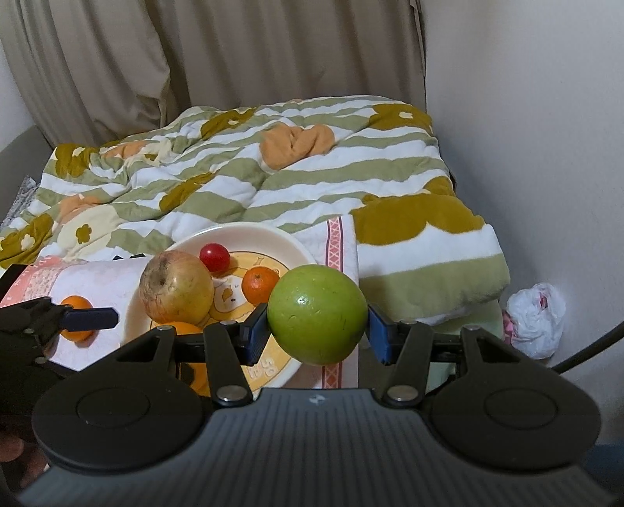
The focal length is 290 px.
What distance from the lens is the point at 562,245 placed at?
425 millimetres

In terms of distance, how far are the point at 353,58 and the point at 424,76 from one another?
1.091 feet

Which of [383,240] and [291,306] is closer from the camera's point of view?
[291,306]

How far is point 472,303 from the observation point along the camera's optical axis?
1.268 ft

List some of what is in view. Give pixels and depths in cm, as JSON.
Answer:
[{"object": "glossy green apple", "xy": [317, 320], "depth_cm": 11.5}, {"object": "whole striped quilt", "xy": [242, 171], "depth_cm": 72.7}, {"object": "whole smooth red cherry tomato", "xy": [214, 257], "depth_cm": 28.6}, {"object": "crumpled white plastic bag", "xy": [536, 314], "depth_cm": 45.1}]

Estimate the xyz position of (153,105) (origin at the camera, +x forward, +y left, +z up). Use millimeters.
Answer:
(1149, 786, 651)

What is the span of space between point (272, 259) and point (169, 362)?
0.762 feet

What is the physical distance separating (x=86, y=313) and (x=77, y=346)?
0.497 feet

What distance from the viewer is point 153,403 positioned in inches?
1.87

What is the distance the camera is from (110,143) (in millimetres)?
1165

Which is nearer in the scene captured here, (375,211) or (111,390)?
(111,390)

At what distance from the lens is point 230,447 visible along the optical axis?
0.132 ft

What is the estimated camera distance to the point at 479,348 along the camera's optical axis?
7.2 centimetres

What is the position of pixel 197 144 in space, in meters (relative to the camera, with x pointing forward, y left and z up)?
(1.027, 0.459, 0.372)

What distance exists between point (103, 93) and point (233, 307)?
4.810 ft

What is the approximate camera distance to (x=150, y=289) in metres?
0.223

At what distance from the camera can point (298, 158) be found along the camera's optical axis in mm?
800
